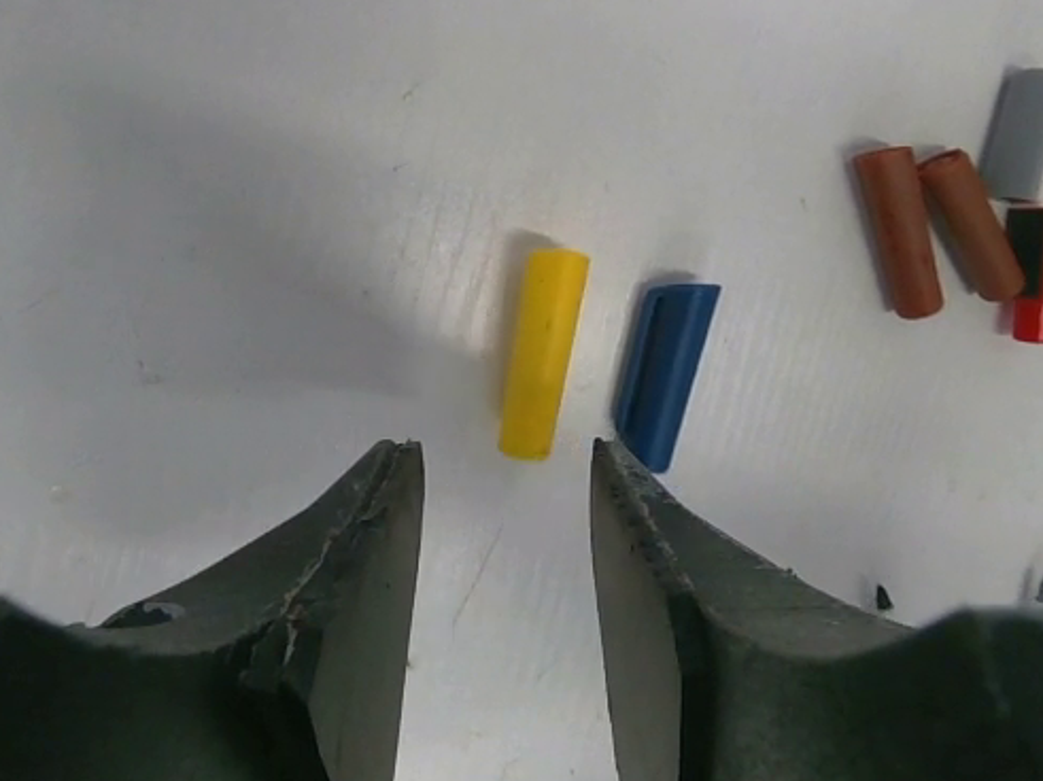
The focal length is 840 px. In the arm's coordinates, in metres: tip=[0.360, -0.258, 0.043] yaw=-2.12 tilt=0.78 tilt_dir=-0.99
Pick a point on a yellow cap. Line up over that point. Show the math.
Yellow cap: at (542, 351)
Where the gripper would land: (463, 427)
Gap right in the image ≈ 0.013 m
Gap up in the image ≈ 0.017 m
Image right, in the arm's axes = (cos(yaw), sin(yaw)) = (cos(-2.12), sin(-2.12)) = (-0.522, -0.853)
Image up, in the arm's axes = (-sin(yaw), cos(yaw)) = (0.853, -0.522)
Move = gap right × image right + gap up × image up = 0.013 × (-0.522, -0.853) + 0.017 × (0.853, -0.522) = (0.008, -0.020) m
Target = tip + move = (0.360, -0.258) + (0.008, -0.020) = (0.368, -0.278) m
Distance to move = √(0.008² + (-0.020)²) = 0.022 m
Lined up before moving (within 0.02 m)? 0.022 ≥ 0.02, so no
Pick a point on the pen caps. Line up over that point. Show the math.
Pen caps: at (973, 226)
Where the gripper would land: (463, 427)
Gap right in the image ≈ 0.120 m
Gap up in the image ≈ 0.040 m
Image right, in the arm's axes = (cos(yaw), sin(yaw)) = (cos(-2.12), sin(-2.12)) = (-0.522, -0.853)
Image up, in the arm's axes = (-sin(yaw), cos(yaw)) = (0.853, -0.522)
Move = gap right × image right + gap up × image up = 0.120 × (-0.522, -0.853) + 0.040 × (0.853, -0.522) = (-0.029, -0.123) m
Target = tip + move = (0.360, -0.258) + (-0.029, -0.123) = (0.331, -0.381) m
Distance to move = √((-0.029)² + (-0.123)²) = 0.126 m
Lined up before moving (within 0.02 m)? 0.126 ≥ 0.02, so no
